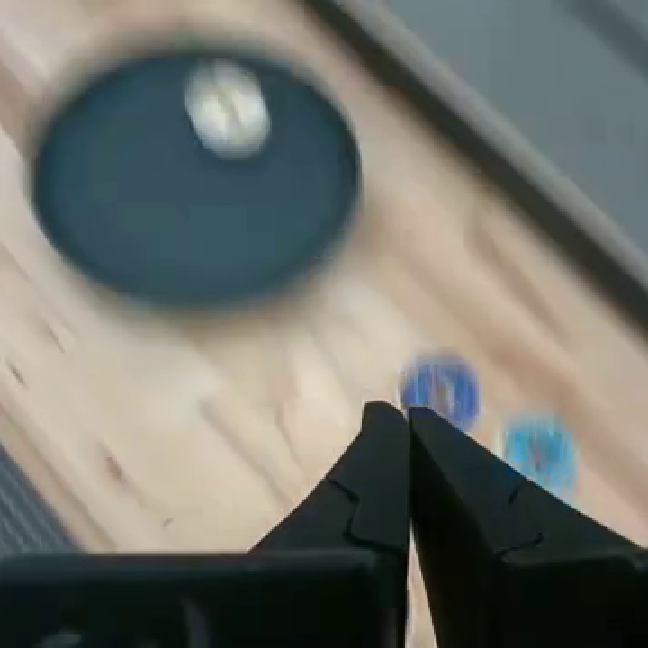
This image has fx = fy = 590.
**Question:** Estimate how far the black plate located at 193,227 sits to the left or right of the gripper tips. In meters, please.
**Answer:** 0.107 m to the left, more or less.

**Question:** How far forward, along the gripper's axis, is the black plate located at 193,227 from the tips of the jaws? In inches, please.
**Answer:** It's 10.4 in.

